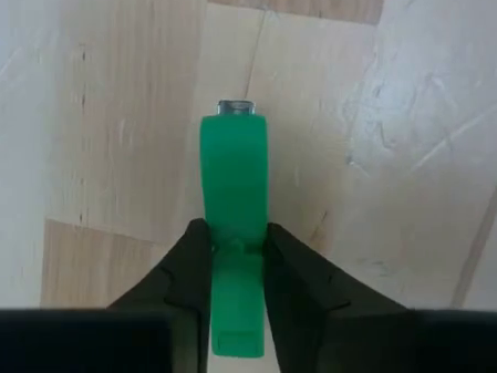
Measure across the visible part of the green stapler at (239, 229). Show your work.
Real size ≈ 1.4 cm
Edge pixels: (210, 229), (266, 229)
Apparent size = 266 - 210 = 56 px
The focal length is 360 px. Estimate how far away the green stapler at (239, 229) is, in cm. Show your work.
Distance = focal length * real size / apparent size = 360 * 1.4 / 56 = 9.0 cm
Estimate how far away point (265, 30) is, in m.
0.089
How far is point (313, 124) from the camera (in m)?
0.092
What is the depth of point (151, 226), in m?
0.105
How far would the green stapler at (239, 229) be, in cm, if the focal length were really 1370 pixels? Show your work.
Distance = focal length * real size / apparent size = 1370 * 1.4 / 56 = 34.2 cm
